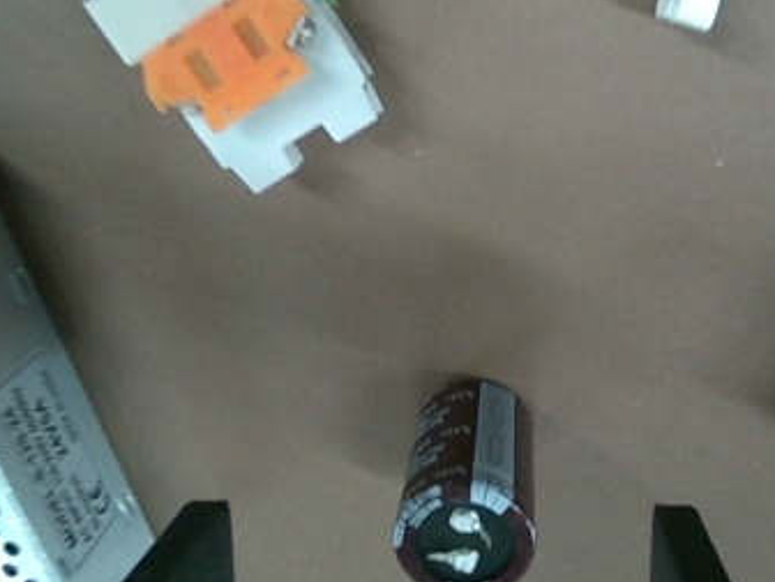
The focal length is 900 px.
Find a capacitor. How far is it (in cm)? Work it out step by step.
Pixel: (467, 486)
Edge pixels: (404, 486), (531, 486)
Apparent size = 531 - 404 = 127 px
True size: about 2.7 cm
Depth = focal length * true size / apparent size = 900 * 2.7 / 127 = 19.1 cm
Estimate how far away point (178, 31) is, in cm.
16.9
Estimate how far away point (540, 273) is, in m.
0.214
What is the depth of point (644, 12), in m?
0.194
